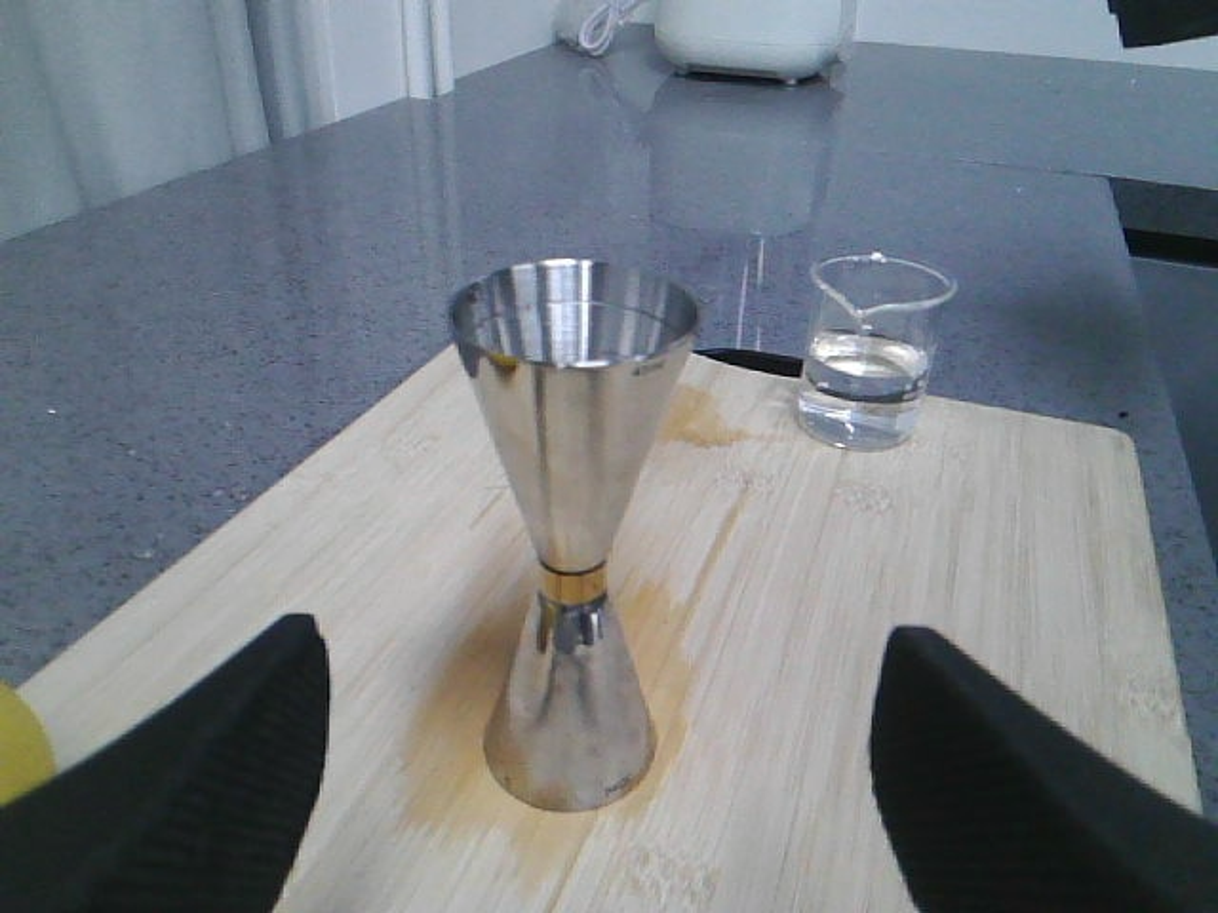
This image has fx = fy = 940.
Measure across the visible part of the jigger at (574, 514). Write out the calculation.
Actual size ≈ 12.3 cm
Edges: (574, 259), (574, 811)
Apparent size = 811 − 259 = 552 px
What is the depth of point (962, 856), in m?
0.09
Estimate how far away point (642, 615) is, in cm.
26.9
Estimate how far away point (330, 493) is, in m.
0.31
